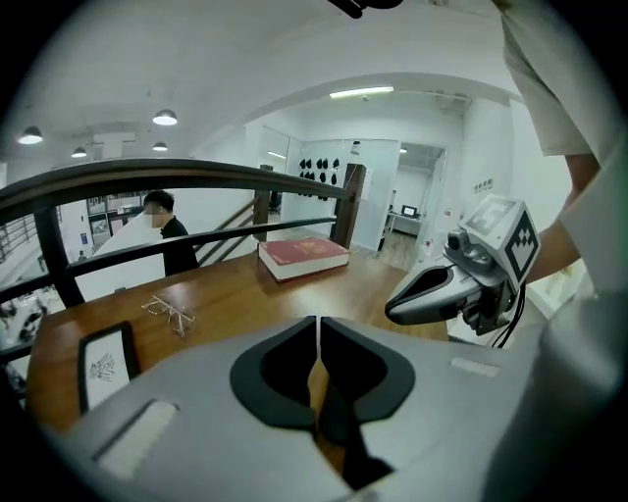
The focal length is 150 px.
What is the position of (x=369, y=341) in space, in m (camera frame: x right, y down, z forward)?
(0.029, 0.051, 0.069)

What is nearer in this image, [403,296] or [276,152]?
[403,296]

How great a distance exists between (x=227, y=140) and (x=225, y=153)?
0.281 m

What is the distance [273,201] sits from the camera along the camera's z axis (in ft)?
13.587

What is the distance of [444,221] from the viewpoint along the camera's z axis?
5.489ft

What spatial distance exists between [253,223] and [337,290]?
7.123 ft

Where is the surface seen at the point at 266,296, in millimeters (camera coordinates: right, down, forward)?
(-109, 109, 309)

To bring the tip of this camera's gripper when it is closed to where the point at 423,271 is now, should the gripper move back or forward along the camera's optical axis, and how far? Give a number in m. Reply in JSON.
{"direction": "forward", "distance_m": 0.062}

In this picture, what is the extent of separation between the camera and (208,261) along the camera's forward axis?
1751 mm

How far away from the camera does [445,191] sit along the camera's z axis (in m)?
2.033

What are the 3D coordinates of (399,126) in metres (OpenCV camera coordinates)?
(1.721, -2.474, 2.273)

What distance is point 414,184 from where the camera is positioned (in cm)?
407.7

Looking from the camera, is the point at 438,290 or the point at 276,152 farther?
the point at 276,152

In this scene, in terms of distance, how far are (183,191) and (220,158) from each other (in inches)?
75.76

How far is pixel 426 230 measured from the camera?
261.9cm

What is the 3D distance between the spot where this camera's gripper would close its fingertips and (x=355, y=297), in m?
0.273

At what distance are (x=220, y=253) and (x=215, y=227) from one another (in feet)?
1.193

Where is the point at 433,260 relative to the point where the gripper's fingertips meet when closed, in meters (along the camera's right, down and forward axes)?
(0.159, -0.035, 0.067)

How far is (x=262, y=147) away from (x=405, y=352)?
13.403ft

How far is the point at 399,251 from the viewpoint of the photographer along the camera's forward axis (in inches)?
134.19

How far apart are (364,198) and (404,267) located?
1.698 metres

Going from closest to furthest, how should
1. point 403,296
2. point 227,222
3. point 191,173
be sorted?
point 403,296 < point 191,173 < point 227,222

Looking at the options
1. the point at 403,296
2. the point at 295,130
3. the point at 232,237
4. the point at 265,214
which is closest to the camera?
the point at 403,296

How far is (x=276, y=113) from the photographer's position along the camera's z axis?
2.572 m

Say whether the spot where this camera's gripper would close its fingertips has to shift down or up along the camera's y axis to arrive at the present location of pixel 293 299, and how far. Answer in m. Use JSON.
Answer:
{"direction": "down", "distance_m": 0.063}

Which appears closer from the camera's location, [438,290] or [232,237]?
[438,290]

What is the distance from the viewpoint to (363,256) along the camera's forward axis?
0.629 metres
